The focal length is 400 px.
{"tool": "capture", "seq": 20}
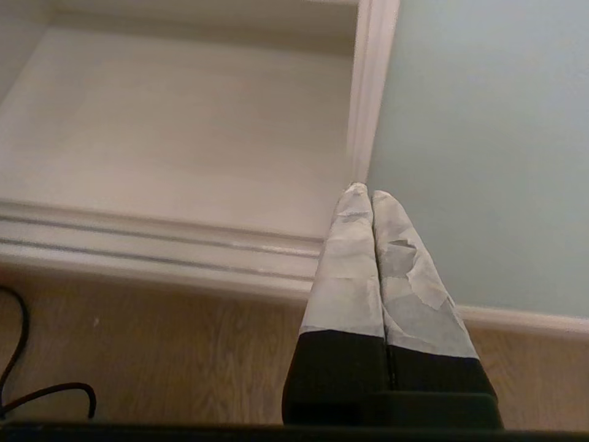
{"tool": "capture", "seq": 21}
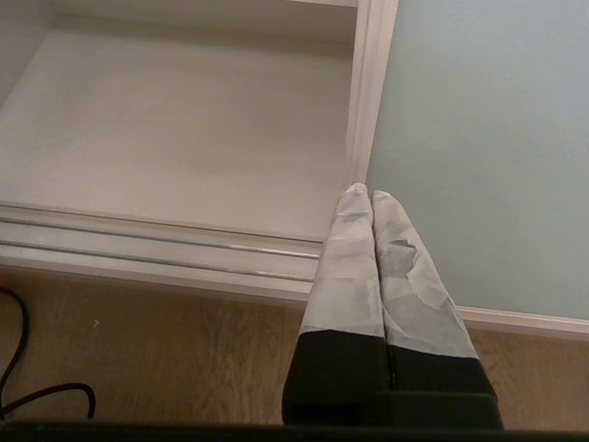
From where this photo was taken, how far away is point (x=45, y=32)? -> Approximately 92.2cm.
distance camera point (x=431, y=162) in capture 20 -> Somewhere near 29.7cm.
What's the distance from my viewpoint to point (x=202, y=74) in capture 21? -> Looks like 86.2cm.
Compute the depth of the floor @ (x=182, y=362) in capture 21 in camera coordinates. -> 69.1cm.
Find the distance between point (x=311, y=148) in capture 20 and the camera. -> About 76.7cm.
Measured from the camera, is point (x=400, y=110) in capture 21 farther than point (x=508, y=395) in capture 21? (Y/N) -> N
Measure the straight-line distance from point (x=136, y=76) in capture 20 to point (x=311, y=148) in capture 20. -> Somewhere around 41.2cm.
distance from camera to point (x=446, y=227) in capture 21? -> Its depth is about 37.8cm.
